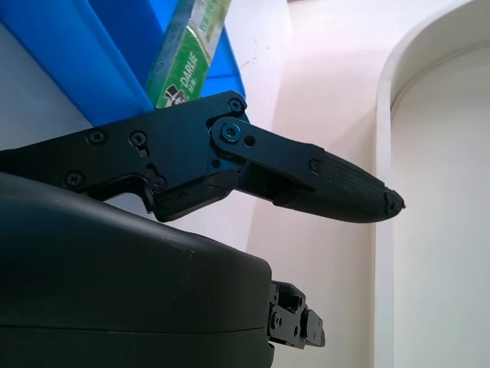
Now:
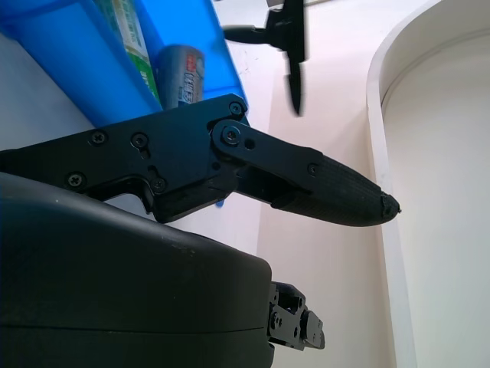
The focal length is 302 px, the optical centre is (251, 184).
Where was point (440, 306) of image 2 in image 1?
[428, 316]
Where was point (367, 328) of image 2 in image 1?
[353, 331]
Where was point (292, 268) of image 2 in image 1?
[284, 264]
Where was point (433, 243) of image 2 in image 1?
[429, 252]
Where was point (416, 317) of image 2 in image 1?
[403, 324]
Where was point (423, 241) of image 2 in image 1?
[418, 250]
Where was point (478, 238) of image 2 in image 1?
[474, 251]
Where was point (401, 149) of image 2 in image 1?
[406, 154]
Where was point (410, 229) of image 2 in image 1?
[407, 236]
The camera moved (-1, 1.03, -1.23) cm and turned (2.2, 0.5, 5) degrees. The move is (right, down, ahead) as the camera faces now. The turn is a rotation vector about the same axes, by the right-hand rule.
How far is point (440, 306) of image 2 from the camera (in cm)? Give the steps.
Same point in image 1: (428, 316)
Lens distortion: small
Corrected for the turn = (428, 316) rotated by (-2.2, -0.5, -5) degrees = (439, 313)
Disparity in y = 313 − 306 = 7 px, too small to triangulate
Depth by eye ≈ 65.2 cm
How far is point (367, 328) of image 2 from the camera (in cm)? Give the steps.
Same point in image 1: (353, 331)
Lens distortion: small
Corrected for the turn = (353, 331) rotated by (-2.2, -0.5, -5) degrees = (365, 336)
Disparity in y = 336 − 328 = 8 px, too small to triangulate
Depth by eye ≈ 68.7 cm
